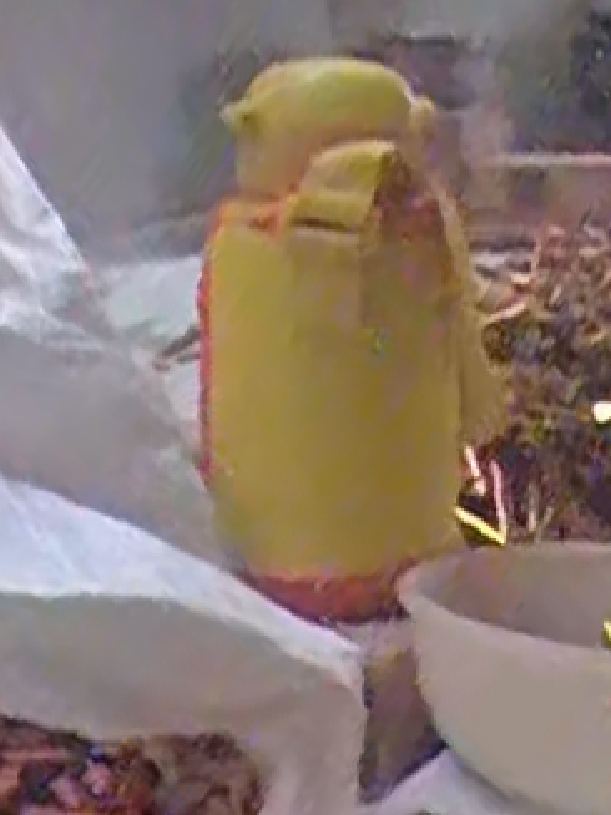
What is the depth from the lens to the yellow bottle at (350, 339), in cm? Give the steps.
Opposite edges: (353, 57), (350, 622)
True size across the line of sight ≈ 19.7 cm
Size in pixels = √((353 − 350)² + (622 − 57)²) = 565 px
Focal length ≈ 1540 px
Depth = focal length × true size ÷ size in pixels = 1540 × 19.7 ÷ 565 = 53.7 cm
